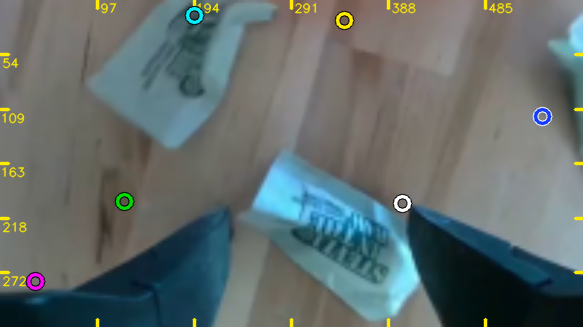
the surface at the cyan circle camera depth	3.9 inches
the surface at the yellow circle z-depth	4.1 inches
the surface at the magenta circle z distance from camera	4.0 inches
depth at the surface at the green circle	4.1 inches
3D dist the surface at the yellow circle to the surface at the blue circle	2.8 inches
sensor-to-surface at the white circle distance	4.2 inches
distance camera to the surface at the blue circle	4.3 inches
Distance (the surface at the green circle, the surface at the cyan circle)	2.3 inches
